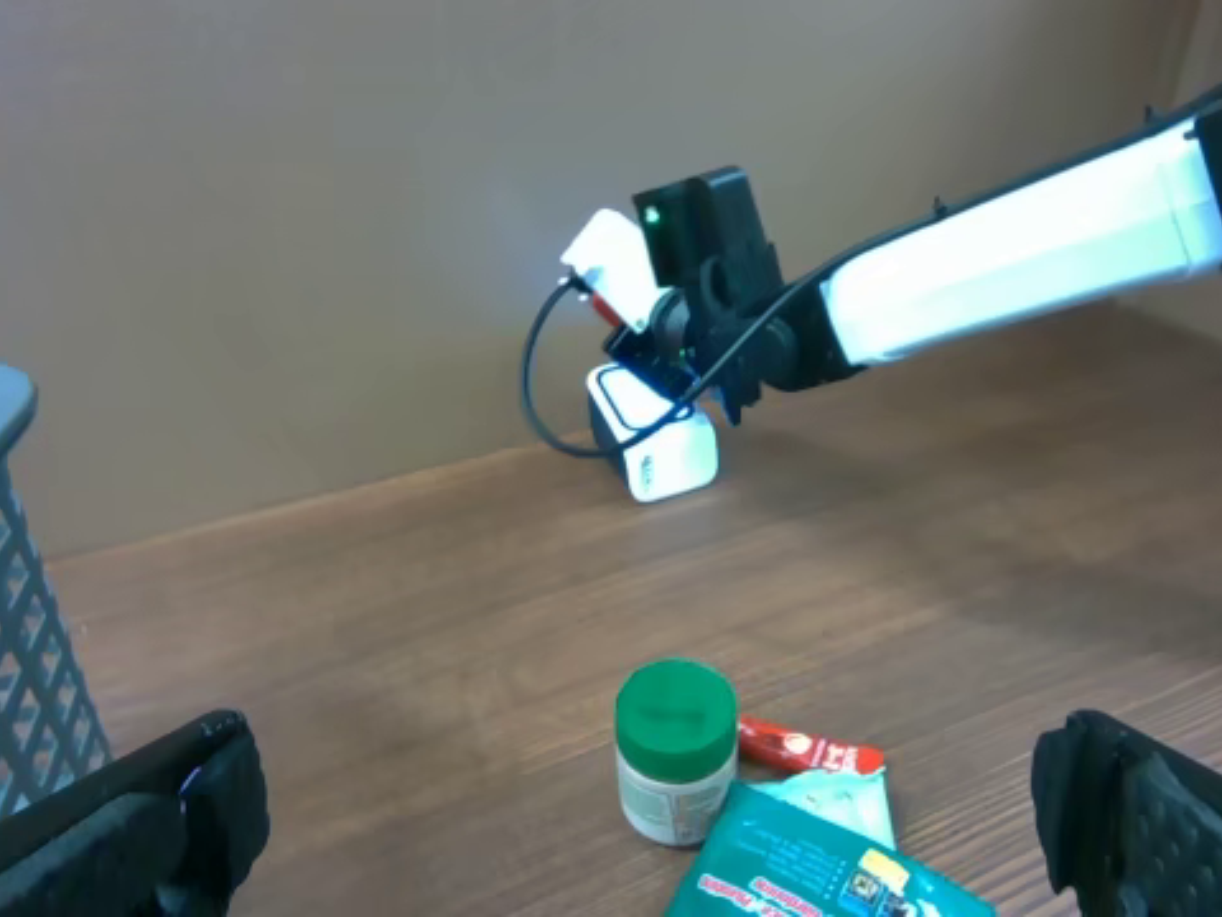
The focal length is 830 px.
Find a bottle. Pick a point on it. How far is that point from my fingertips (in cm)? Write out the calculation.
Where the fingertips would meet: pixel (653, 754), depth: about 9.5 cm
Bottle: pixel (673, 704), depth: about 43.5 cm
Forward = object depth - fingertip depth = 43.5 - 9.5 = 34.0 cm
Right of the fingertips: about 0.7 cm
Down from the fingertips: about 9.4 cm
Distance = sqrt(forward^2 + right^2 + down^2) = sqrt(34.0^2 + 0.7^2 + 9.4^2) = 35.3 cm
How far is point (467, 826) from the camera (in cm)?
47.0
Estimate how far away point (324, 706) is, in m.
0.548
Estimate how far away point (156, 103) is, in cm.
57.7
